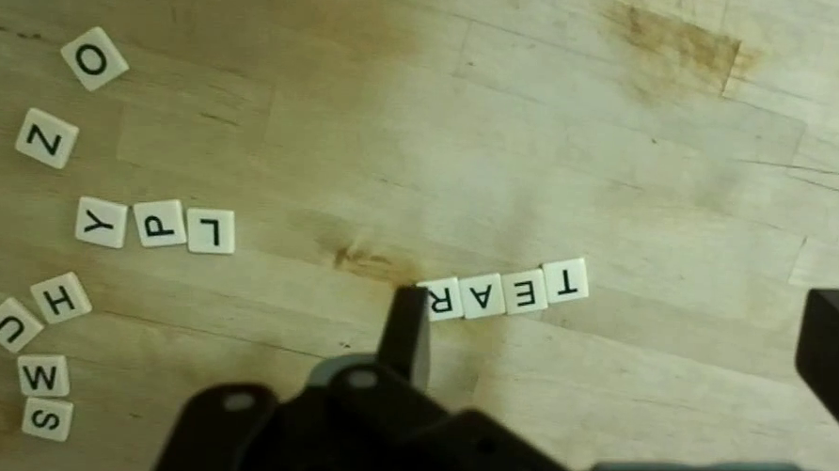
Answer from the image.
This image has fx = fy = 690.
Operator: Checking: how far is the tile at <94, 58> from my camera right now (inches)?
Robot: I'd say 11 inches.
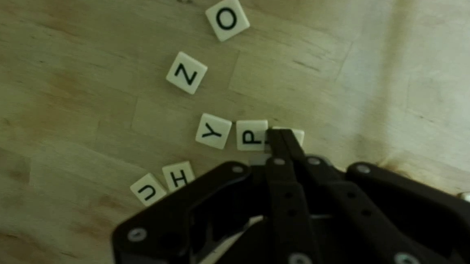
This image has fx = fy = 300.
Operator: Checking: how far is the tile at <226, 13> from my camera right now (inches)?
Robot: I'd say 6 inches.
